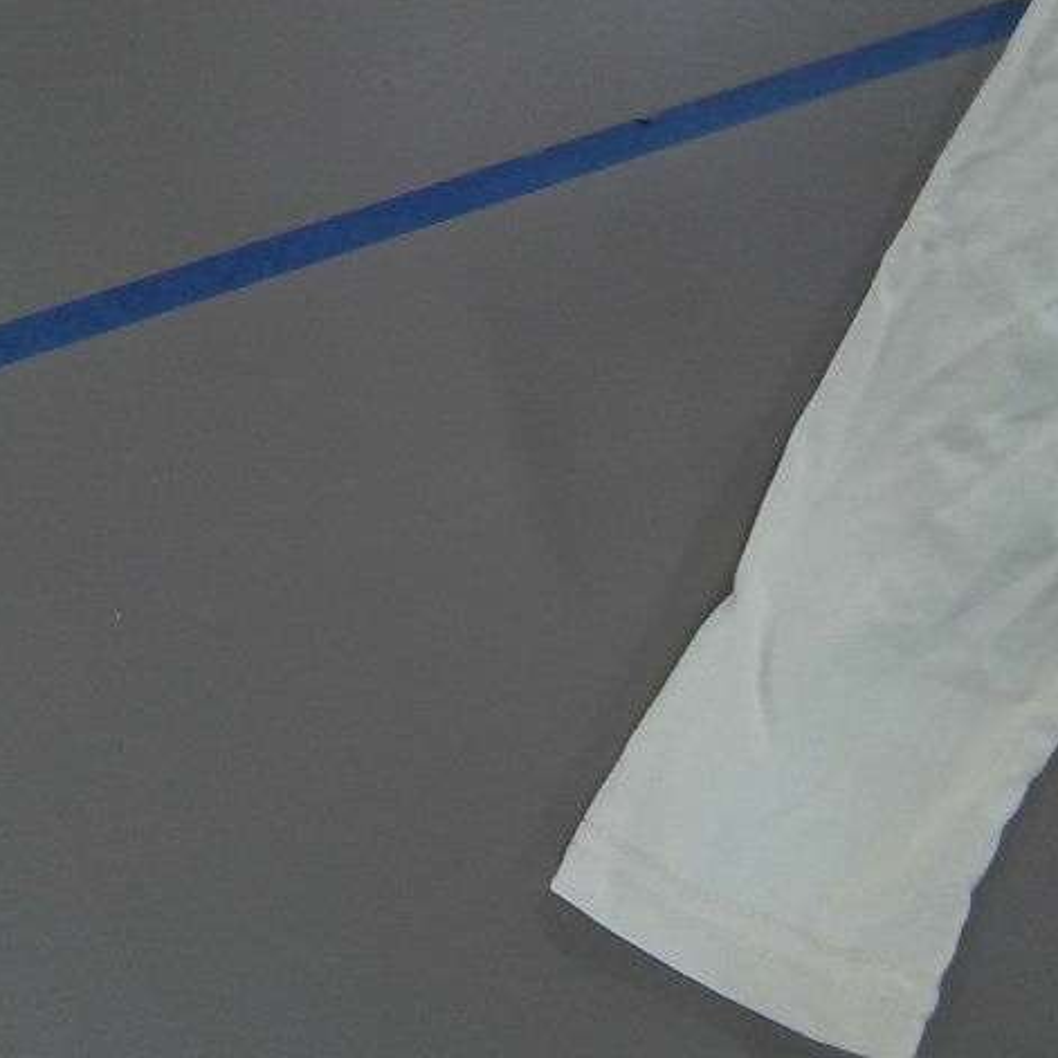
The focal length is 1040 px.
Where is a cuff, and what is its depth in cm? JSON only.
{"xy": [769, 931], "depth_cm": 21.7}
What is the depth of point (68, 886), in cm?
20.5
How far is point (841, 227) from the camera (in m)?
0.24
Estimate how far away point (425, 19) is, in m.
0.22
